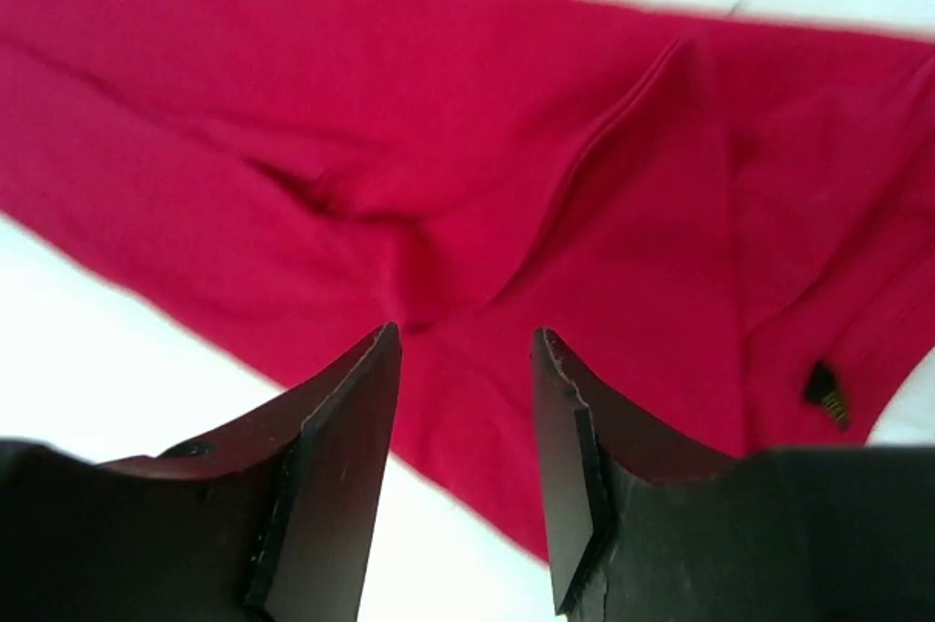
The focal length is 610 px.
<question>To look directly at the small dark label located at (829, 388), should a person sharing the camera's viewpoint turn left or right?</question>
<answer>right</answer>
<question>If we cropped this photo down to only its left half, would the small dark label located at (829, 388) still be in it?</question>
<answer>no</answer>
